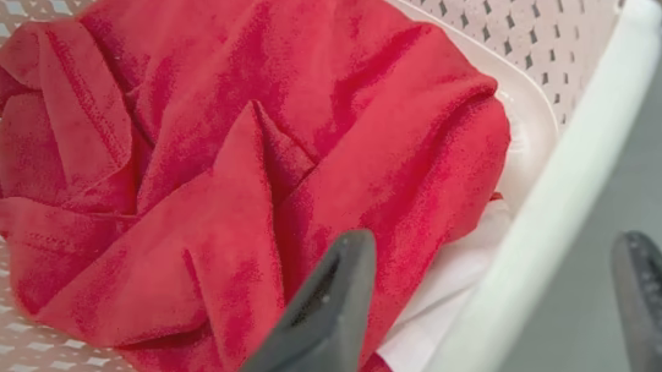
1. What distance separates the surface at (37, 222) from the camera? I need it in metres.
0.293
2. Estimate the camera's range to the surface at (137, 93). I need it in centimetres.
30.8
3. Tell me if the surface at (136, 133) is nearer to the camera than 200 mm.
no
